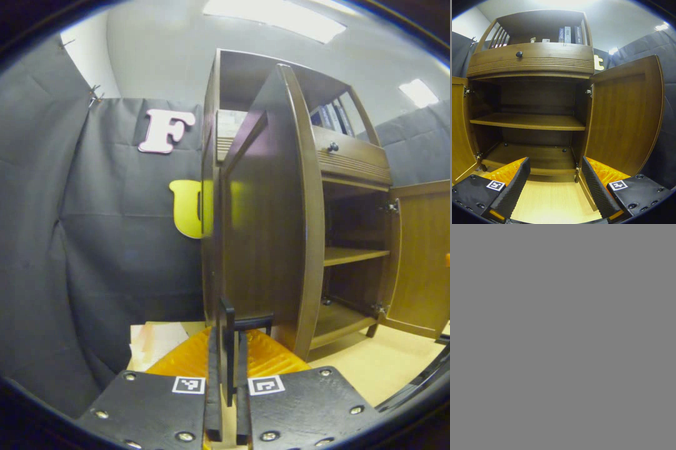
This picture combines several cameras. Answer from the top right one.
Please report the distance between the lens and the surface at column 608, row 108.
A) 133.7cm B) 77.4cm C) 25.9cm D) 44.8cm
C
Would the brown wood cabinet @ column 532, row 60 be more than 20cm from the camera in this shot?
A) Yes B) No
A
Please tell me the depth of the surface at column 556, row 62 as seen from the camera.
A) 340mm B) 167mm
A
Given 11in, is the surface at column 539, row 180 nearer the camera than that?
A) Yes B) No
B
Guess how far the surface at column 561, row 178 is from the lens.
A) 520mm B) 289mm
A
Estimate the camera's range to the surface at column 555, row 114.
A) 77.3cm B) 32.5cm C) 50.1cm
A
